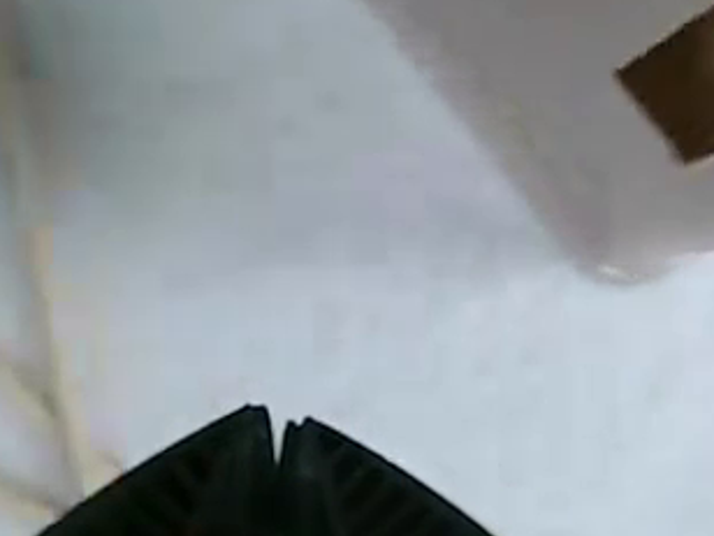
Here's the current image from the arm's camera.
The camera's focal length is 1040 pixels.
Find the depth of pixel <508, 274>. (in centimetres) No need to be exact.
25 cm
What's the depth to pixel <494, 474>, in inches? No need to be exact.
10 in
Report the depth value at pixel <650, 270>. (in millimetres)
254 mm
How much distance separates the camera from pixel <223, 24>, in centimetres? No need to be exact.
24 cm
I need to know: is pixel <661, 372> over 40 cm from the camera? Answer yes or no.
no
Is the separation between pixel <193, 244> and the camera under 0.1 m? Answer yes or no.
no
